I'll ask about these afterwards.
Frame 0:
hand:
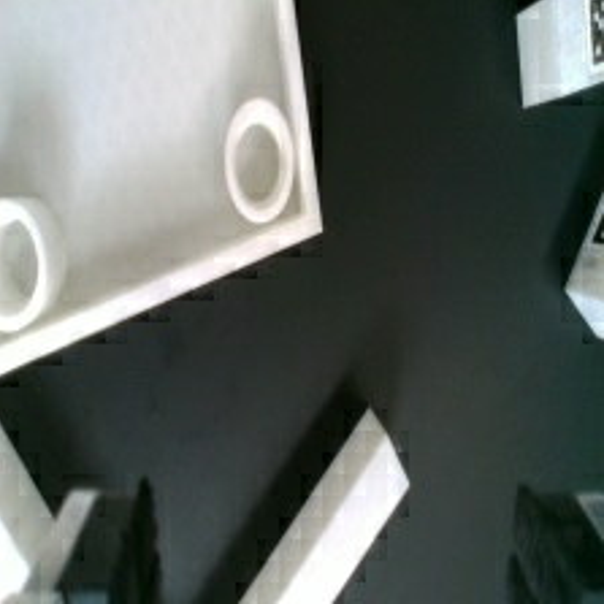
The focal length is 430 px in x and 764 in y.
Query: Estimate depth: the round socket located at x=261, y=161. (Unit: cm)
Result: approx. 22.6 centimetres
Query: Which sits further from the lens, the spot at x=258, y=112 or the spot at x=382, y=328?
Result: the spot at x=382, y=328
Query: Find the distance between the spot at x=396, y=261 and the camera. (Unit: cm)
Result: approx. 24.6 centimetres
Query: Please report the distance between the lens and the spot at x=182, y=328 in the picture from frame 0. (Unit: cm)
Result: approx. 22.7 centimetres
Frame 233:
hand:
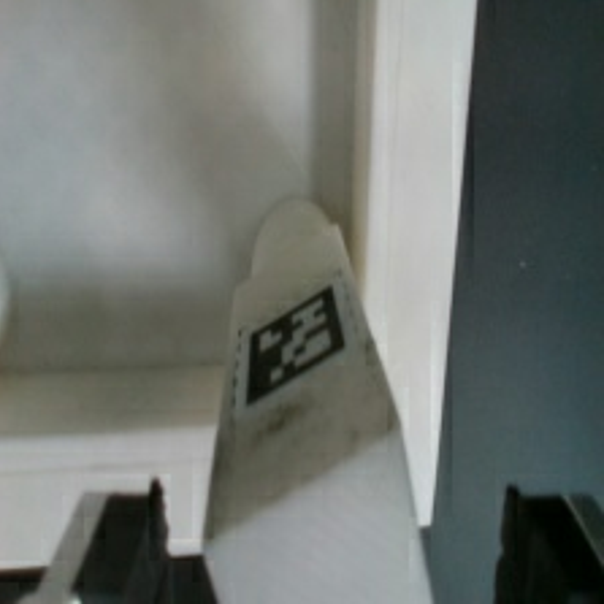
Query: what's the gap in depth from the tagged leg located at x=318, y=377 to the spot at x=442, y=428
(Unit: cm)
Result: approx. 9.6 centimetres
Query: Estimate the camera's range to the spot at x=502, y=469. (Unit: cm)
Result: approx. 18.4 centimetres
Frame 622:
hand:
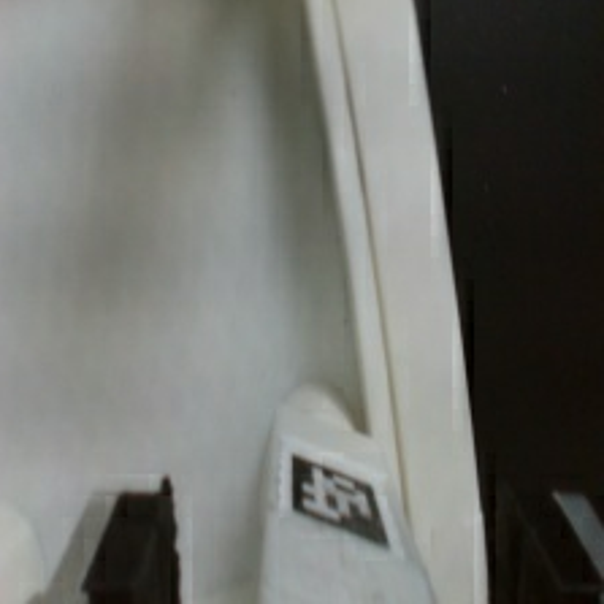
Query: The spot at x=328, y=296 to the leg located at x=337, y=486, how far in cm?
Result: approx. 5.5 centimetres
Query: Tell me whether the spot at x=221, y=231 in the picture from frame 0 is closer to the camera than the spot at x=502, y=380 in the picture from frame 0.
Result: yes
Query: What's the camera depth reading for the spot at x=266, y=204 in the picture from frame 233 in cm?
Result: approx. 14.9 centimetres
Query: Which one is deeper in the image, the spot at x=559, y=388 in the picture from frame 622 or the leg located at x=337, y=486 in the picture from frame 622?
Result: the spot at x=559, y=388 in the picture from frame 622
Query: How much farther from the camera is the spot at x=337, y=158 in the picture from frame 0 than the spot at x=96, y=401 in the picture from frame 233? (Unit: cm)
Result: 9.2 centimetres
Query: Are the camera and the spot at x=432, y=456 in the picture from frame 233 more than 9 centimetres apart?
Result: yes
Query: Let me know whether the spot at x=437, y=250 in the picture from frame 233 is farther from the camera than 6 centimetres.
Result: yes
